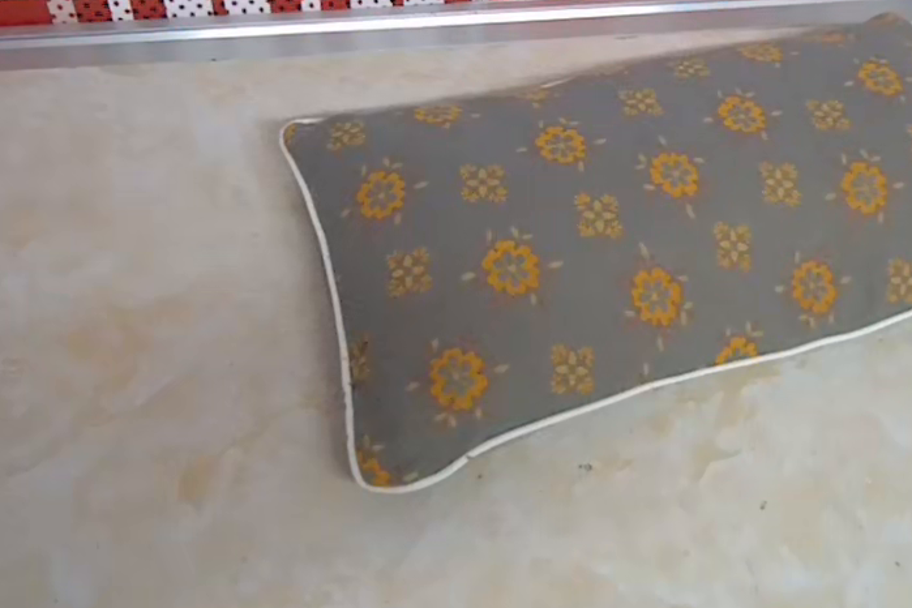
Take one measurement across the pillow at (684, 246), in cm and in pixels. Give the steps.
Actual size ~ 15.2 cm
Edges: (644, 60), (711, 371)
Size in the image = sqrt((711 - 644)**2 + (371 - 60)**2) = 318 px
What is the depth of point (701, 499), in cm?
37.5
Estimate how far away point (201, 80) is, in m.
0.48
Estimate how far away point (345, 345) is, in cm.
37.0
